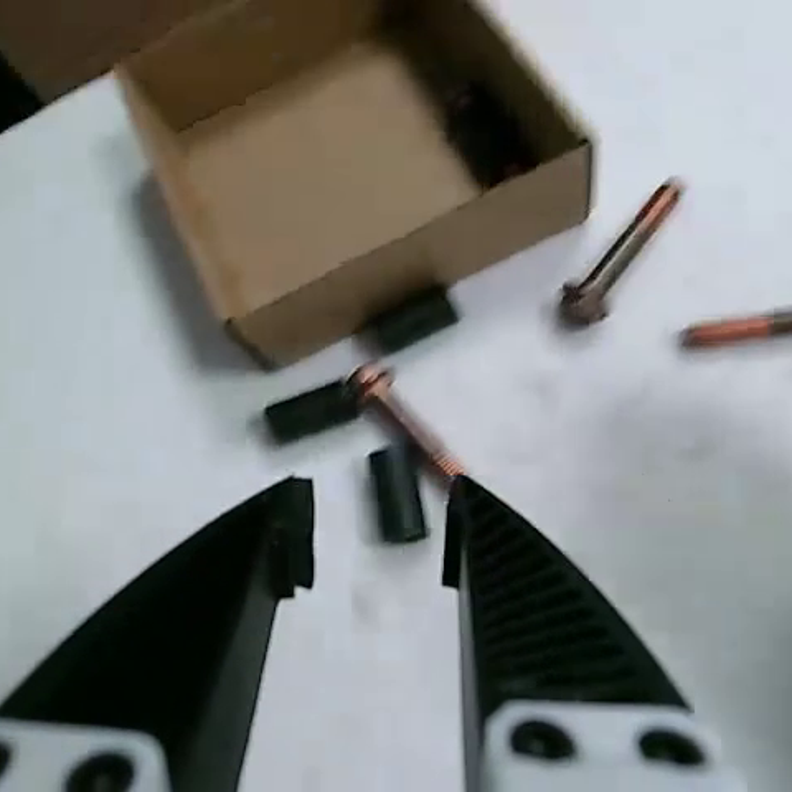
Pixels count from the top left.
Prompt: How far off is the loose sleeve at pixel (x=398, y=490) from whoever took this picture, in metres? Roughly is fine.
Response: 0.27

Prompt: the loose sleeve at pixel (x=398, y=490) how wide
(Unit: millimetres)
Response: 17

